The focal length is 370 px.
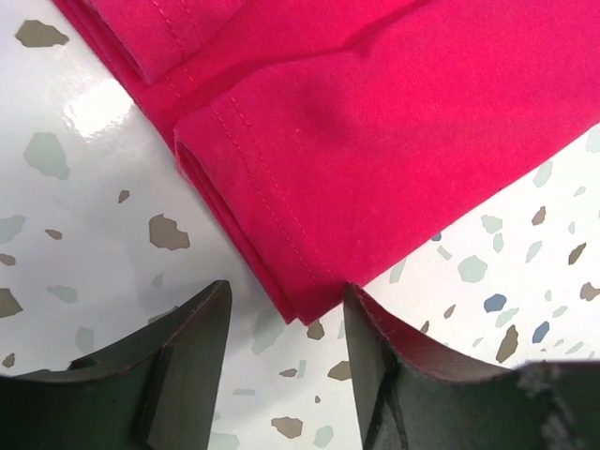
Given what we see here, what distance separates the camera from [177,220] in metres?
0.137

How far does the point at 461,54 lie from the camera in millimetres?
142

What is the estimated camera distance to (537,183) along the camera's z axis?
0.187 metres

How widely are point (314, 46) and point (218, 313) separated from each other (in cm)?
9.9

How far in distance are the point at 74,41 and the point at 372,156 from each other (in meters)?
0.106

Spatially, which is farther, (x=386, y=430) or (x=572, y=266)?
(x=572, y=266)

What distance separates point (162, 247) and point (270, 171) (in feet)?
0.167

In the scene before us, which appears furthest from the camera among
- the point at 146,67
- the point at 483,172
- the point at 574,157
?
the point at 574,157

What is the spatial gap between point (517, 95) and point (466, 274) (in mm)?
89

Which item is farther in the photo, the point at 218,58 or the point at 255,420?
the point at 255,420

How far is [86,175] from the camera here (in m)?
0.123

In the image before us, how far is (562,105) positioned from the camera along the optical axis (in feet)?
0.536

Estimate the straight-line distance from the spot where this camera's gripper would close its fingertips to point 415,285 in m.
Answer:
0.072

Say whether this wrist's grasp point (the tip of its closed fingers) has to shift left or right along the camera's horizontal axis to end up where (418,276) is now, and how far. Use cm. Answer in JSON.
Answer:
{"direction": "right", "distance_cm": 6.4}

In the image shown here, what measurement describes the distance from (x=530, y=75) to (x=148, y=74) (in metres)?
0.152

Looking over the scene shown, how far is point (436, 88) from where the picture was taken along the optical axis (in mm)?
142

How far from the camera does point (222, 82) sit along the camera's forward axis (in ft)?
0.407

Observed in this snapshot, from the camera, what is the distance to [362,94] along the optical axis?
13.1cm

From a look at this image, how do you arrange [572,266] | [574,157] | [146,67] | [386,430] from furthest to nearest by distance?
[572,266]
[574,157]
[146,67]
[386,430]

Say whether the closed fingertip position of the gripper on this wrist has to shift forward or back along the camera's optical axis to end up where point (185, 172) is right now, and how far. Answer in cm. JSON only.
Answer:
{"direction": "back", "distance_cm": 2.2}

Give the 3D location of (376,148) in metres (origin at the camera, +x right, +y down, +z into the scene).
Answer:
(0.027, -0.031, 0.142)

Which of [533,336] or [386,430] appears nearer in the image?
[386,430]

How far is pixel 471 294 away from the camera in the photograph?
0.648ft

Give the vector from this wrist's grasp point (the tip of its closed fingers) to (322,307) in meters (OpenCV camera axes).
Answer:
(0.015, 0.010, 0.009)

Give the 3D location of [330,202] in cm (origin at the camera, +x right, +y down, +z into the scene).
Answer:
(1.0, -1.0, 14.6)

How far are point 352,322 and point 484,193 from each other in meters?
0.096

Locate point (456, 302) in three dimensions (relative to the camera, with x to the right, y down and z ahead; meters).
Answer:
(0.081, 0.040, 0.196)
